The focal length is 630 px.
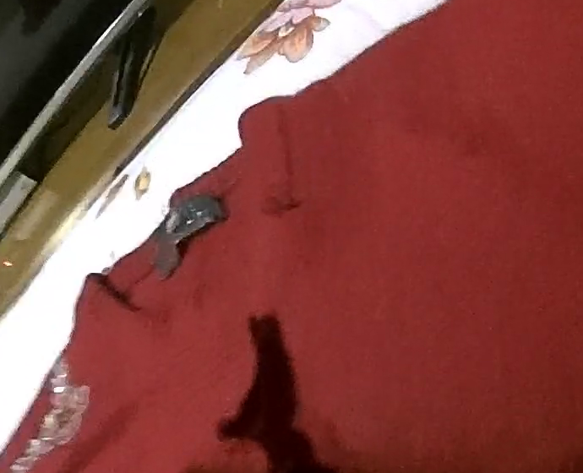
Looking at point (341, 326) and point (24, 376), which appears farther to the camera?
point (24, 376)

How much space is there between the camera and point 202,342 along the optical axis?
212 mm

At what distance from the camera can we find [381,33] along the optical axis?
10.13 inches

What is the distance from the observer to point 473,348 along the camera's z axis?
14.0 centimetres

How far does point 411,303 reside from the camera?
15.9 centimetres

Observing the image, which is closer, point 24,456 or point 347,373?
point 347,373

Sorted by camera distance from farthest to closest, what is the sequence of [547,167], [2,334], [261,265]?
[2,334], [261,265], [547,167]

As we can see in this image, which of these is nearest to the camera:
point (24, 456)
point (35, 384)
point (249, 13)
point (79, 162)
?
point (24, 456)

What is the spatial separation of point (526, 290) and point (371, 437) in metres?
0.050

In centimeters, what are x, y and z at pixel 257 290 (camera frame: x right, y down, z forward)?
(-1.1, 1.8, 20.4)

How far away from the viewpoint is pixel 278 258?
8.09 inches

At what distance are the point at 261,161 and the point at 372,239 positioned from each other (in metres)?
0.080

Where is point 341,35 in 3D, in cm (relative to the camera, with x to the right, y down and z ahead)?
(2.5, -9.1, 27.8)

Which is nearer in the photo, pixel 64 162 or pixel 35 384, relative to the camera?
pixel 35 384

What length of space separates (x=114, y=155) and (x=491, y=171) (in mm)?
592

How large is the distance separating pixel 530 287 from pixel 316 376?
0.061m

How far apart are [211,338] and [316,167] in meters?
0.069

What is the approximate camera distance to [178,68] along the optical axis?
68.1cm

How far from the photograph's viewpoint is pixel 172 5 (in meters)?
0.800

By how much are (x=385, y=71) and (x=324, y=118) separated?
29mm

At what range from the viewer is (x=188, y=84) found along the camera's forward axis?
0.638m

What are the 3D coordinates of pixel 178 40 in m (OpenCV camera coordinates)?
(-0.126, -0.237, 0.728)

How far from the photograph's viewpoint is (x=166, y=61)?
2.367 feet
